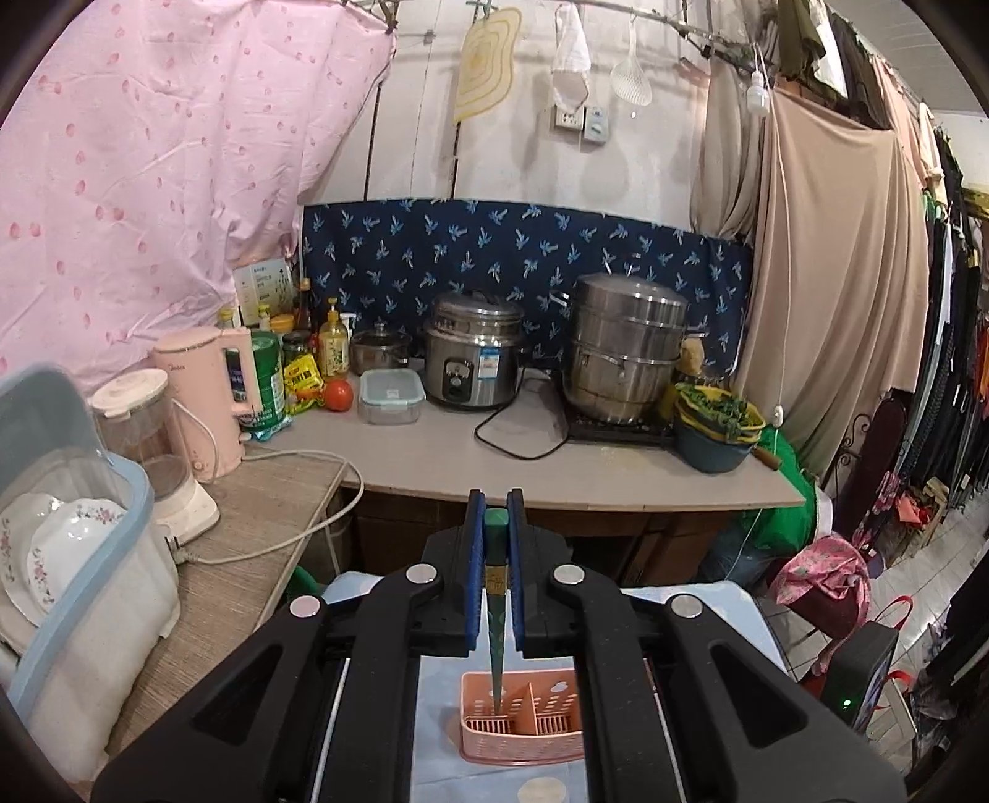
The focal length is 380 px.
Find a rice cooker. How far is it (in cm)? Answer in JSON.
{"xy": [475, 338], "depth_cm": 86.6}
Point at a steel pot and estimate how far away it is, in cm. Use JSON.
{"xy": [379, 346], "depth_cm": 101.2}
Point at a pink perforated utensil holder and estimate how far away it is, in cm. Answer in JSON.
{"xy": [547, 723], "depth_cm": 30.9}
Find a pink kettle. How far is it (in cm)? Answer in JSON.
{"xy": [190, 355], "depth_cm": 45.0}
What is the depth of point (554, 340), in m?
1.195
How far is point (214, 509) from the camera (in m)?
0.437
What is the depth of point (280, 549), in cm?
43.9
